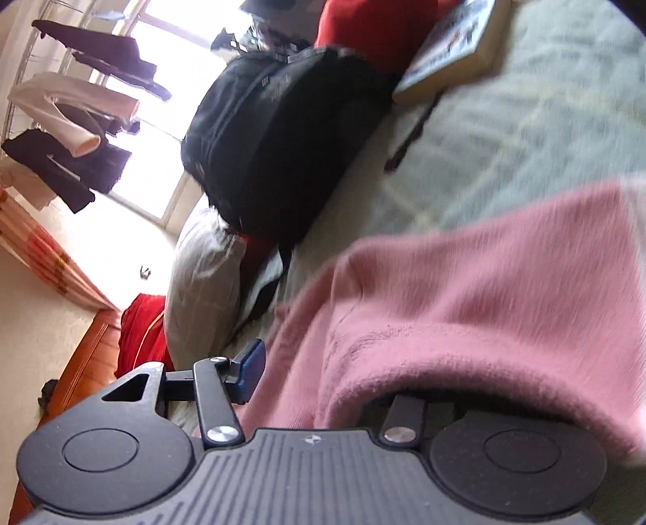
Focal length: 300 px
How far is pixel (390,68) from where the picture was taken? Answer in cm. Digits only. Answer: 43.8
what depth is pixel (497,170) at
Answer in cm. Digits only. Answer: 16.2
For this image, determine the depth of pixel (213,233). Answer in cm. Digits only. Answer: 63.7
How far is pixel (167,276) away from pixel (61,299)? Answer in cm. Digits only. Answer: 89.7
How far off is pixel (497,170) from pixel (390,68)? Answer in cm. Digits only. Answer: 41.6
